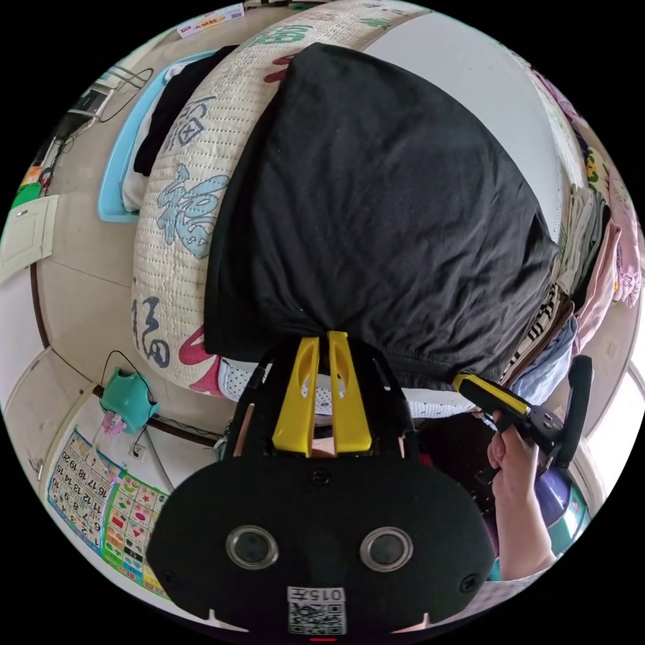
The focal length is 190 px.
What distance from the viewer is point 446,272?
0.162 meters

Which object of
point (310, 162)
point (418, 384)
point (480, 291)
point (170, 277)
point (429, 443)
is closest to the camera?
point (310, 162)

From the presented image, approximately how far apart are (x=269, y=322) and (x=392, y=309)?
114 millimetres

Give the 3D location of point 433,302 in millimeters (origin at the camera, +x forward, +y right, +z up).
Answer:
(175, 113, 28)

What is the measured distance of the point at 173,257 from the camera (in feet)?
0.444

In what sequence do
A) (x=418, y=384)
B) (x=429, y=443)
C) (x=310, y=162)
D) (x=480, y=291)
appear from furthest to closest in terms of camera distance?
(x=429, y=443)
(x=418, y=384)
(x=480, y=291)
(x=310, y=162)

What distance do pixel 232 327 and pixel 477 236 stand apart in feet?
0.891

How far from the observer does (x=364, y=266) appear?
0.150 meters

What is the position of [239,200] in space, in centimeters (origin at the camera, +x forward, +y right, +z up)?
(11.9, -6.6, 10.1)

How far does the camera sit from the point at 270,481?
0.044 meters

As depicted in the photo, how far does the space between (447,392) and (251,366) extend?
30.5 cm

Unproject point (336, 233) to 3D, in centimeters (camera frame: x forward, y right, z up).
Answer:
(13.5, 1.0, 7.4)

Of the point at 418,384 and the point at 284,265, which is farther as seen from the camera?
the point at 418,384

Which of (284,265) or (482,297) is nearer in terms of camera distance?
(284,265)

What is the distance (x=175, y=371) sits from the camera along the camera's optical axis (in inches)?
6.95

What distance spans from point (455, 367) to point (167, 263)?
373 mm

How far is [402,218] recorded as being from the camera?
0.135 m

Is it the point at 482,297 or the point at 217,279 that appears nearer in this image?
the point at 217,279

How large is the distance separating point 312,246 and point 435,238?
0.374ft

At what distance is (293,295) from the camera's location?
0.505ft

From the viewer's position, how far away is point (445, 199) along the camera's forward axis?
5.07 inches

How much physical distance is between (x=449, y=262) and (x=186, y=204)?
25.4cm

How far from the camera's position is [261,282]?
0.144 m
